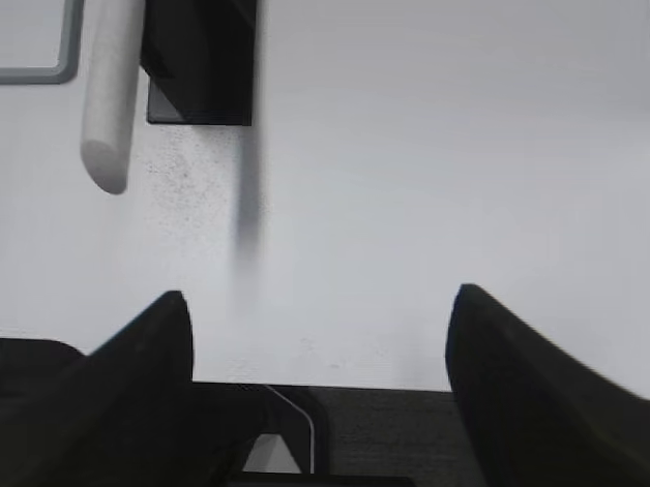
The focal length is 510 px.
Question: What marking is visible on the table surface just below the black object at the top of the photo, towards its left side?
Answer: Small dark specks

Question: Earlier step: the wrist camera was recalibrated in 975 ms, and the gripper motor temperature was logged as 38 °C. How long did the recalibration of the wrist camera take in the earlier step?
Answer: 975 ms

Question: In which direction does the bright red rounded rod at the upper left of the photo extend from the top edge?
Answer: The rounded rod is light grey rather than bright red, and it extends downward from the top edge.

Question: nearer the camera? the handle at (111, 88) or the spot at (496, 416)
Reply in plain English.
Answer: That would be the spot at (496, 416).

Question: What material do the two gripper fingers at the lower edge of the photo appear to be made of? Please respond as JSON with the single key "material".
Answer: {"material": "plastic"}

